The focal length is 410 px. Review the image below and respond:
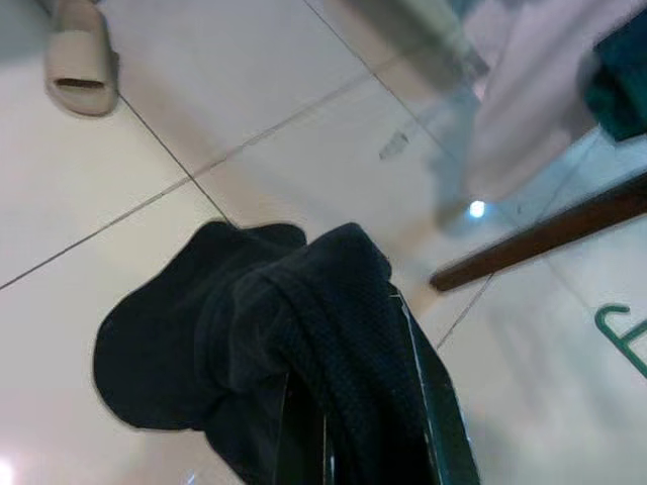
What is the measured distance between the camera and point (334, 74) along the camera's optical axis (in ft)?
3.366

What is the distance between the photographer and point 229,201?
82.5cm

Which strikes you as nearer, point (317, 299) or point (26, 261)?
point (317, 299)

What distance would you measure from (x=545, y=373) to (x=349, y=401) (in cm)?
101.1

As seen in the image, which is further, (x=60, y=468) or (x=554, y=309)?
(x=554, y=309)

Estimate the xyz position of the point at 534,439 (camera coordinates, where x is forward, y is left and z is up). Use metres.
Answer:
(0.829, -0.419, -0.401)

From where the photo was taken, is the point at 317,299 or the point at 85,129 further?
the point at 85,129

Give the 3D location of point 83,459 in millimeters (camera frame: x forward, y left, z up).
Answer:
(599, 354, -319)

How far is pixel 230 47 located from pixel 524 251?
2.510 feet

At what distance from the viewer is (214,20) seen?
0.962m

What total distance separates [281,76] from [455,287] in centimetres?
62.0

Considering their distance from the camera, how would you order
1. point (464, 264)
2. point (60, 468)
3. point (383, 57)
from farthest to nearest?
1. point (383, 57)
2. point (464, 264)
3. point (60, 468)

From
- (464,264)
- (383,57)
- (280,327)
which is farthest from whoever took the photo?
(383,57)

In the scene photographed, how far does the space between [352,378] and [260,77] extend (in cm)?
98.0

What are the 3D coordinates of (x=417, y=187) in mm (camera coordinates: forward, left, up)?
(986, -215, 126)

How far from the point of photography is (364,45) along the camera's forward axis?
3.618 ft

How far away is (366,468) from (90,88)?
93.6cm

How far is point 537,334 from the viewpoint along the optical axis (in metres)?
0.945

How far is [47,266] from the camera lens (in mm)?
671

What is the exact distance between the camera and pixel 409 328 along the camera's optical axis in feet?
0.248

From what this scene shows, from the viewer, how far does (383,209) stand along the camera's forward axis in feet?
3.037

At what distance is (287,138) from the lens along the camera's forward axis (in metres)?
0.916

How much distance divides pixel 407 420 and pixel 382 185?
905 millimetres
